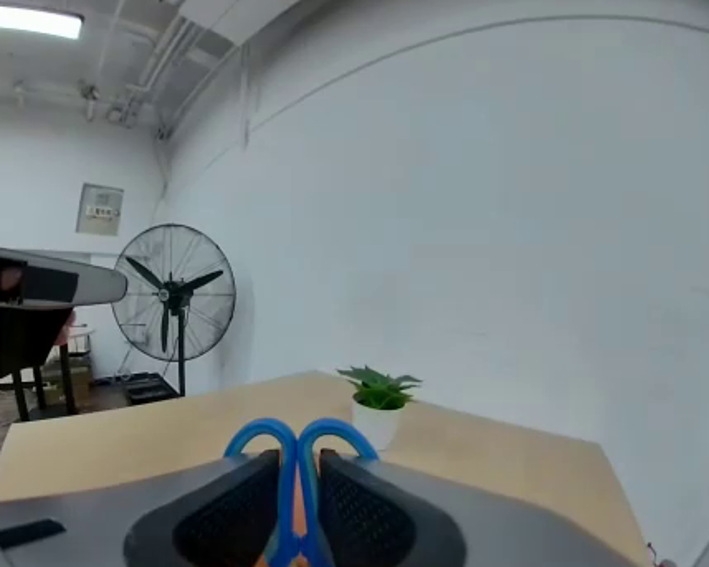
* **point 397,225 z-depth:** 84.3 centimeters
* **larger camera distance point 78,397 or point 114,223:** point 114,223
* **point 486,476 camera range:** 34.9 centimeters
* **point 304,266 range from camera:** 104.0 centimeters
* **camera-to-point 252,301 distance:** 121.1 centimeters
* **sensor-to-point 192,271 distance:** 113.5 centimeters
